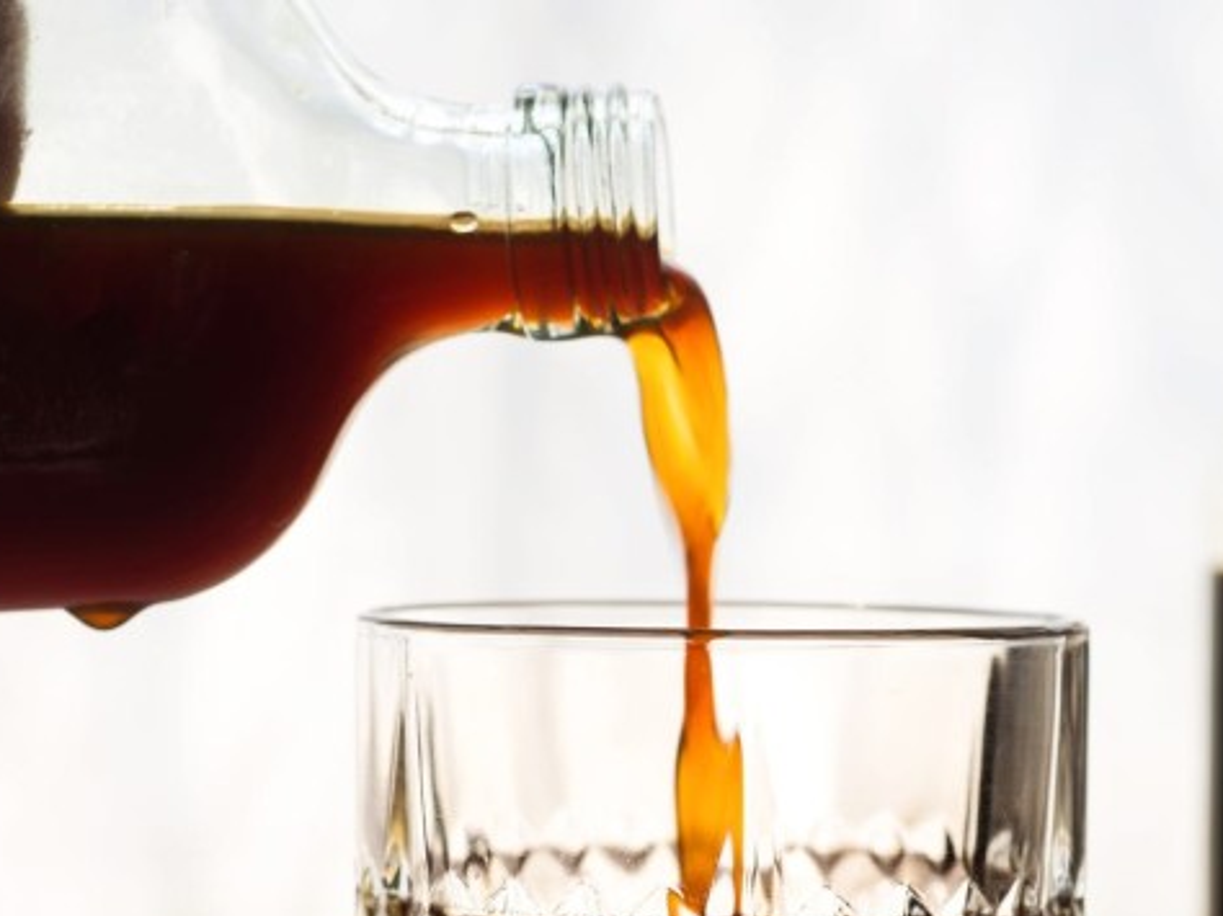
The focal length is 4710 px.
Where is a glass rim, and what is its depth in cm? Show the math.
Position in the image: (728, 620)
Endpoints: (362, 615), (1084, 630)
Size in pixels = √((1084 − 362)² + (630 − 615)²) = 722 px
Physical size ≈ 9.2 cm
Distance = focal length × physical size / size in pixels = 4710 × 9.2 / 722 = 60.0 cm
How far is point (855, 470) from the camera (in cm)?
99.9
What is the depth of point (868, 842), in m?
0.565
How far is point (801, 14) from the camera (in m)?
0.984
